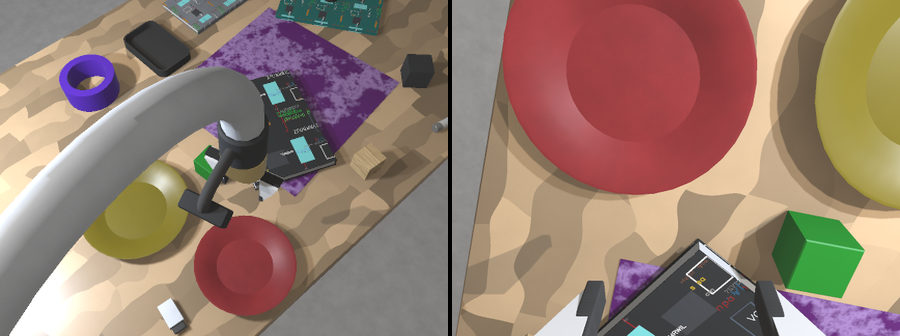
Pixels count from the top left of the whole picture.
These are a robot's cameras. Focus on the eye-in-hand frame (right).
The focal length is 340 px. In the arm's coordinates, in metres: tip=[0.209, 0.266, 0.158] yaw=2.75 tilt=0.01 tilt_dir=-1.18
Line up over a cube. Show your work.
Cube: at (816, 254)
Where the gripper would land: (680, 160)
Gap right in the picture ≈ 0.093 m
Gap up in the picture ≈ -0.058 m
Picture right, in the arm's axes = (cos(yaw), sin(yaw)) = (cos(2.75), sin(2.75)) = (-0.924, 0.382)
Picture up, in the arm's axes = (-sin(yaw), cos(yaw)) = (-0.382, -0.924)
Move = gap right * picture right + gap up * picture up = 0.093 * (-0.924, 0.382) + (-0.058) * (-0.382, -0.924) = (-0.064, 0.089) m
Goal = tip + move = (0.209, 0.266) + (-0.064, 0.089) = (0.145, 0.355) m
Length of the move = sqrt((-0.064)^2 + 0.089^2) = 0.110 m
Lined up to begin with (within 0.02 m)? 0.110 >= 0.02, so no
